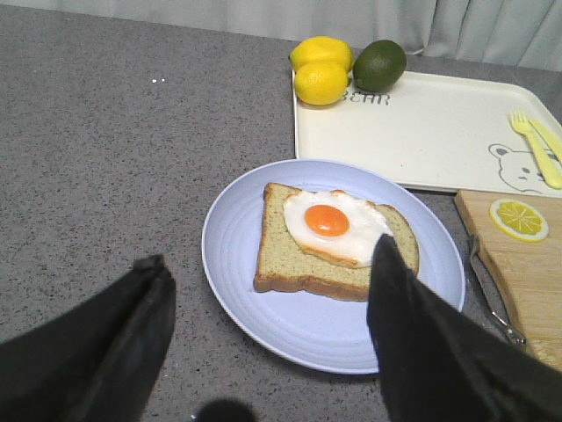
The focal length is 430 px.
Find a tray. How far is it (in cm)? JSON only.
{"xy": [435, 134], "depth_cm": 57.2}
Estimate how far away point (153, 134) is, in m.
0.499
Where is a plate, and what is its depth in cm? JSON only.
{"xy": [317, 331], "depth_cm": 33.8}
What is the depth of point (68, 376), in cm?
6.7
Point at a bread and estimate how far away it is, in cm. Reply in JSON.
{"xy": [285, 268], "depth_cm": 35.2}
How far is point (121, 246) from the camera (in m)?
0.378
